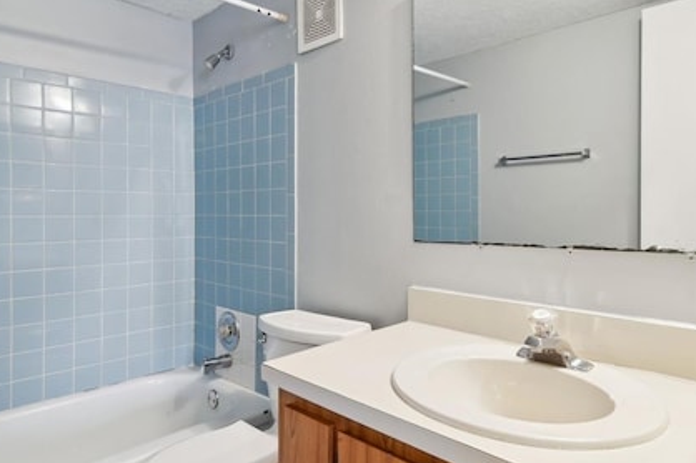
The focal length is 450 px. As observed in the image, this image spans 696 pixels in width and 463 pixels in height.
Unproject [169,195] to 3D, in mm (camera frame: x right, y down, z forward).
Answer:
(-913, -177, 2328)

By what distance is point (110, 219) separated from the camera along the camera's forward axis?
215 centimetres

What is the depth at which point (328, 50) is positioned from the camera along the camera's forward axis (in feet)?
5.55

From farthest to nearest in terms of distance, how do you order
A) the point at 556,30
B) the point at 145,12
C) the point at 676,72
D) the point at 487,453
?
the point at 145,12 → the point at 556,30 → the point at 676,72 → the point at 487,453

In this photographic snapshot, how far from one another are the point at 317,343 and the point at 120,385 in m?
1.20

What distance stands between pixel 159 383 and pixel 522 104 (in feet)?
6.43

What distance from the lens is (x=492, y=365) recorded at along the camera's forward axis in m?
1.02

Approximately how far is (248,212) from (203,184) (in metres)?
0.43

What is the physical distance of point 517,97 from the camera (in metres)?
1.22

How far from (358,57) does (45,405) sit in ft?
6.13

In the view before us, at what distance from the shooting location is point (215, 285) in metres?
2.26

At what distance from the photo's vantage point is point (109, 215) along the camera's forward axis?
214cm

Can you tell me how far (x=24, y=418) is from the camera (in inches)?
70.7

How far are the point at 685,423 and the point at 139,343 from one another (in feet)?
7.15

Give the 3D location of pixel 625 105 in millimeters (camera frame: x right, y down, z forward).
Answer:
(624, -280, 1034)

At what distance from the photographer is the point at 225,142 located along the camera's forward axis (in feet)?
7.22

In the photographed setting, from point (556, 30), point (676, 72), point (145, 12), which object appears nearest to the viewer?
point (676, 72)

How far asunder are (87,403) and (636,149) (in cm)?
222

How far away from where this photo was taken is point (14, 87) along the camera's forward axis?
6.20 ft

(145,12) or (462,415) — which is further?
(145,12)

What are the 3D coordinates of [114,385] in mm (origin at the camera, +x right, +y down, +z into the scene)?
(-1077, 714, 2070)

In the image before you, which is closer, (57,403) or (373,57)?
(373,57)

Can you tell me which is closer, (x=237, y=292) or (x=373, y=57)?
(x=373, y=57)
